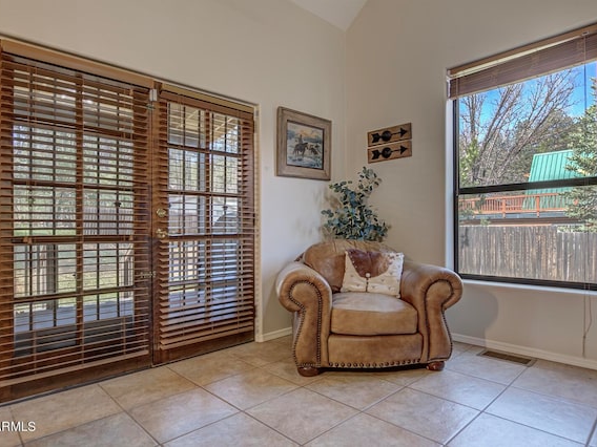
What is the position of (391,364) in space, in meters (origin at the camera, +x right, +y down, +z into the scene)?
(0.62, 0.94, 2.48)

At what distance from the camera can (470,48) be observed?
10.3 ft

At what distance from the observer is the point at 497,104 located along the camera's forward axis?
10.4 feet

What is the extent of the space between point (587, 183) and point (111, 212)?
3.31m

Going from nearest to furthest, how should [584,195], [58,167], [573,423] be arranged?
[573,423]
[58,167]
[584,195]

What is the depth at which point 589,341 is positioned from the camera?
103 inches

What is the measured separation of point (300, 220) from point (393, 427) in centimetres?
209

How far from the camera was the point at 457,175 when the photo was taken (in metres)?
3.33

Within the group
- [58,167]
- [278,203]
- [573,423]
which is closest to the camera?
[573,423]

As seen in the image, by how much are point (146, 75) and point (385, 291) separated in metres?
2.36

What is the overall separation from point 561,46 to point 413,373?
8.52ft

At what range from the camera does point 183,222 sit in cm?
280

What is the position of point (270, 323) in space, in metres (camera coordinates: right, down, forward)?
(-0.25, 0.90, 3.35)

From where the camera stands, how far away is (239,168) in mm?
3152

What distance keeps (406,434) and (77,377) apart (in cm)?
200

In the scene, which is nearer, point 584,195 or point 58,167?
point 58,167

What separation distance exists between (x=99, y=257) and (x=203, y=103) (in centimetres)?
139

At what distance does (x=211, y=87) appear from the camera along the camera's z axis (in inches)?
116

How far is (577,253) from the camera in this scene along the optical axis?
2.76 m

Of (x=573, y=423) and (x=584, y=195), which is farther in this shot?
(x=584, y=195)

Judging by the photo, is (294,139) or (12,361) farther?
(294,139)

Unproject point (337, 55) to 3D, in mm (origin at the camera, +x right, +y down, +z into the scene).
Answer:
(421, -1809, 4004)

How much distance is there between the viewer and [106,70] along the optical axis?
2.44 metres
